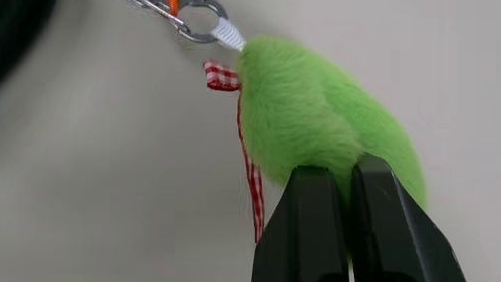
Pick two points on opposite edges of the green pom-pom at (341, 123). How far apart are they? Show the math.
Real span ≈ 4.5 cm
Edge pixels: (241, 103), (406, 136)
Apparent span = √((406 - 241)² + (136 - 103)²) = 168 px
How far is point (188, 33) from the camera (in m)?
0.145
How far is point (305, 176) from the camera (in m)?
0.082
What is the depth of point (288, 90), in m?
0.099
